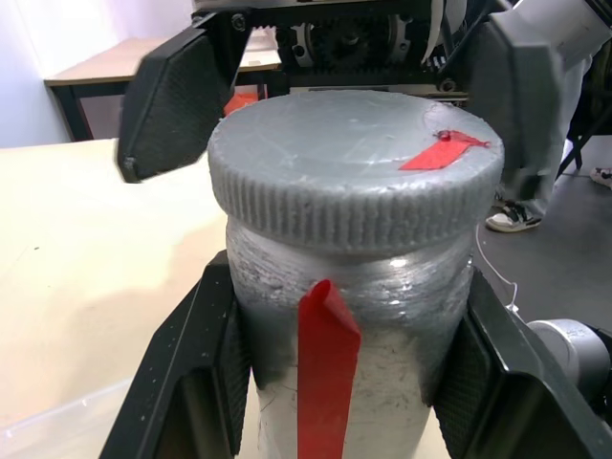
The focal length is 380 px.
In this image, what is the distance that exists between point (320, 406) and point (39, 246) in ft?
1.31

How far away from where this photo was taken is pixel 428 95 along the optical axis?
118 mm

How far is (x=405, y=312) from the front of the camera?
0.06m

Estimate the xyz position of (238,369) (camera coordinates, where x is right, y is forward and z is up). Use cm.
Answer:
(-1.2, 7.0, -2.6)

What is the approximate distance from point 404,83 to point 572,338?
13.45 inches

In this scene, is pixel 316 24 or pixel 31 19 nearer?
pixel 316 24

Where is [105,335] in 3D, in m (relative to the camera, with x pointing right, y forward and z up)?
(-0.140, 0.267, -0.075)

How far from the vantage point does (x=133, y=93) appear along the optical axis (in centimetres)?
8.1

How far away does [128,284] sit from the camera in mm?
313

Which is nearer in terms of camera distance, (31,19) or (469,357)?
(469,357)

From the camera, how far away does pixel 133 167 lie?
7.7 centimetres

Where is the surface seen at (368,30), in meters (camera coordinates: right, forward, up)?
(0.020, 0.113, 0.060)

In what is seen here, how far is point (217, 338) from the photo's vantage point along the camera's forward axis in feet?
0.20

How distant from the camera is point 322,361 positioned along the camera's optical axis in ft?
0.20

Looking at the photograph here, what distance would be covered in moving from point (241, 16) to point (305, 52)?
25 mm

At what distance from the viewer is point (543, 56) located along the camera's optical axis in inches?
2.88

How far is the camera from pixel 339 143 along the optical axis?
0.06 m

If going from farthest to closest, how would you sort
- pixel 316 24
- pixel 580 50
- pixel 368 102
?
pixel 580 50 > pixel 316 24 > pixel 368 102

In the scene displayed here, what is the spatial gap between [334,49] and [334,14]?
0.01 m

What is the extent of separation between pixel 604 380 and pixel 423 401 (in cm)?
36.0

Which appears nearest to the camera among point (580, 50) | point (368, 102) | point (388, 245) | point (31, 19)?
point (388, 245)
